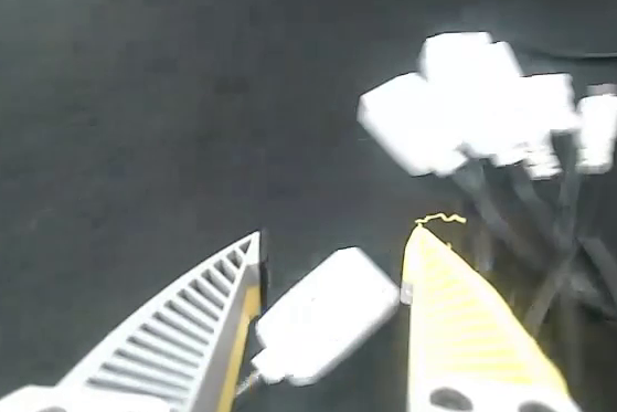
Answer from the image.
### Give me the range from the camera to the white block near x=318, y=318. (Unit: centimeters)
~19.3 cm.

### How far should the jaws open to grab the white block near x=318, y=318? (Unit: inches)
~1.3 in.

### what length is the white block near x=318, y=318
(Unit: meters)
~0.061 m.

